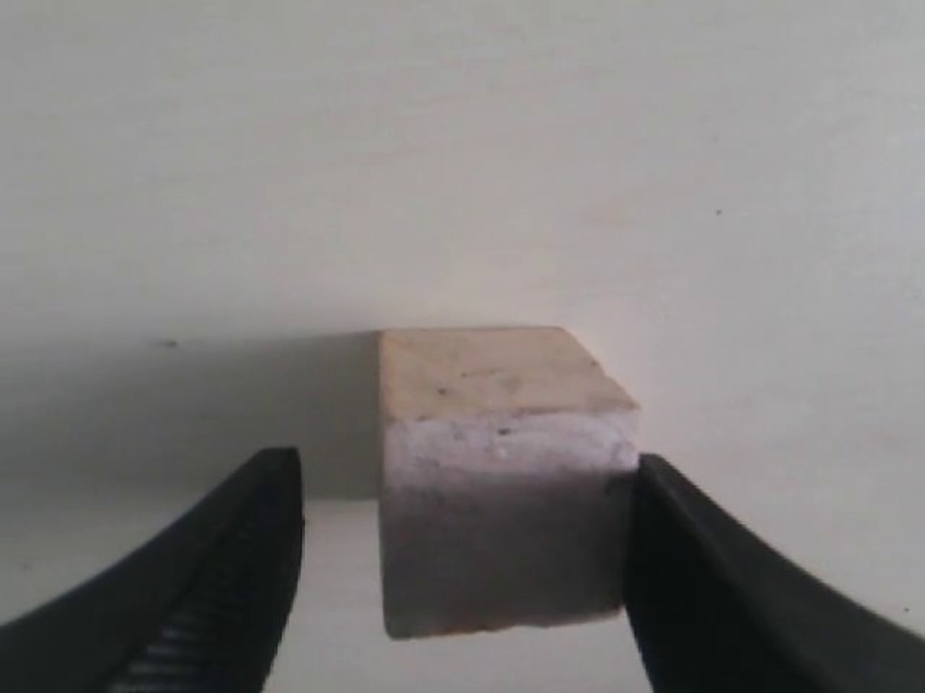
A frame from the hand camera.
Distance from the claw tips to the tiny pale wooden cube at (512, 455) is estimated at 1.7 cm.
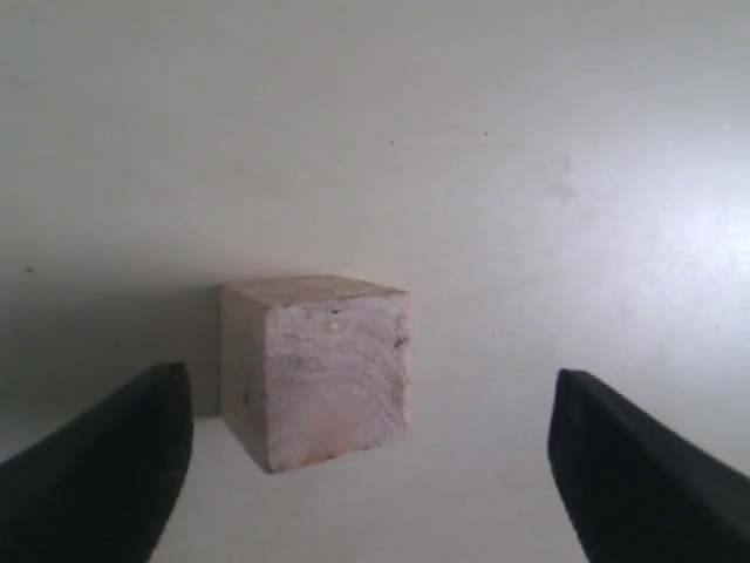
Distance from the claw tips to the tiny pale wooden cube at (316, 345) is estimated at 2.5 cm.
